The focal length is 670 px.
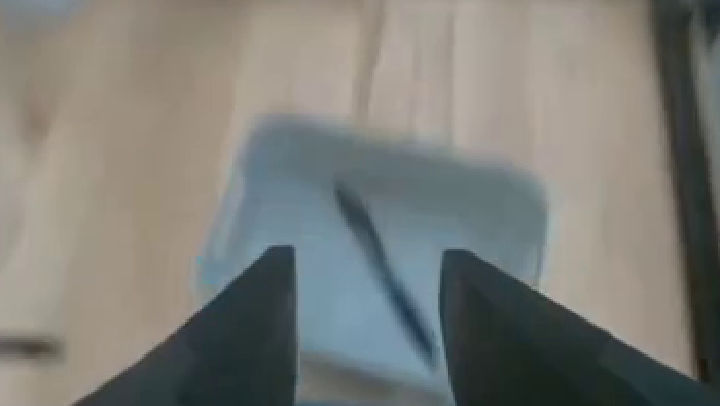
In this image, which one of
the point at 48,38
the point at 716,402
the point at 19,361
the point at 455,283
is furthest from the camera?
the point at 48,38

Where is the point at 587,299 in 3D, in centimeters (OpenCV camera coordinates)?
(15.3, 6.6, 47.1)

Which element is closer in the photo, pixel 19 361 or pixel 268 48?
pixel 19 361

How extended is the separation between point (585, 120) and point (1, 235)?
0.456 metres

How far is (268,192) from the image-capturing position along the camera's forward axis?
487mm

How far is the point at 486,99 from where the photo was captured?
21.22 inches

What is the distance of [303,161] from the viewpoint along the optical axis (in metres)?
0.463

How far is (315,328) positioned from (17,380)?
0.206 metres

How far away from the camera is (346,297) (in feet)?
1.515

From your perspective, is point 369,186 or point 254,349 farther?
point 369,186

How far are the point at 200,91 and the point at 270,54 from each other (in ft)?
0.221

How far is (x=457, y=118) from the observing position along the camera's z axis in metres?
0.531

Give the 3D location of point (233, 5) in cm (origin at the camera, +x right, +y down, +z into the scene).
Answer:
(-11.3, -17.5, 57.5)

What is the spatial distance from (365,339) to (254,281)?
36.8 centimetres

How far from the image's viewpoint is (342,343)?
44.8cm

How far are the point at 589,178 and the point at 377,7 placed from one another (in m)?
0.227

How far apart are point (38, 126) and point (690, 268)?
503 millimetres

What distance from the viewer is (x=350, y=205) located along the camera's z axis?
490mm

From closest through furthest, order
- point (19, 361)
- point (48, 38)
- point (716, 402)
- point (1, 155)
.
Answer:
point (716, 402), point (19, 361), point (1, 155), point (48, 38)

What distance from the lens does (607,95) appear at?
0.543 metres

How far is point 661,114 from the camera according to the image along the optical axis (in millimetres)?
536

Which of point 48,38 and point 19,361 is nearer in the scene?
point 19,361

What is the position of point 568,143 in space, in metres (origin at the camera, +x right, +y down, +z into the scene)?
(0.158, -0.046, 0.524)
